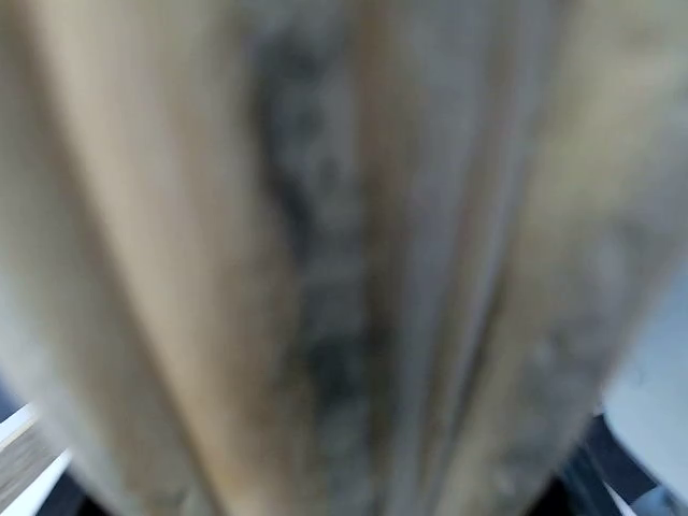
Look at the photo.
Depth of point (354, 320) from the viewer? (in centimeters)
5.4 centimeters.
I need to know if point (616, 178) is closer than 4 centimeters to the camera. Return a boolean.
False
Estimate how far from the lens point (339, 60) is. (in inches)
1.9 inches.
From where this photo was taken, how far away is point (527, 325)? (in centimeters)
5.1 centimeters.
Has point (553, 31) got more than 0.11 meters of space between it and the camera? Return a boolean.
False
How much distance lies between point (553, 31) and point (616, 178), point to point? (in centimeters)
2.5 centimeters.
